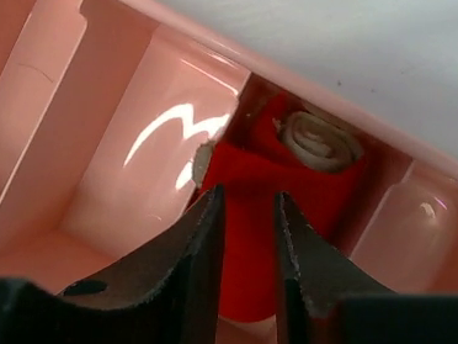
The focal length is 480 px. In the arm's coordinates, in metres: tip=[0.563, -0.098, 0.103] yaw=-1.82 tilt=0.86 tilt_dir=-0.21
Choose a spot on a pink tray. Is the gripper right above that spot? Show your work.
Pink tray: pixel (24, 93)
Going straight down, the gripper lands at: (252, 195)
Error right in the image ≈ -0.120 m
Error up in the image ≈ 0.040 m
Image right, in the arm's axes = (cos(yaw), sin(yaw)) = (cos(-1.82), sin(-1.82)) = (-0.247, -0.969)
Image up, in the arm's axes = (-sin(yaw), cos(yaw)) = (0.969, -0.247)
Move = error right · image right + error up · image up = -0.120 · (-0.247, -0.969) + 0.040 · (0.969, -0.247) = (0.068, 0.106) m
Goal = tip + move = (0.563, -0.098) + (0.068, 0.106) = (0.631, 0.008) m
Distance to move = √(0.068² + 0.106²) = 0.126 m
Lined up (within 0.02 m)? 0.126 ≥ 0.02, so no
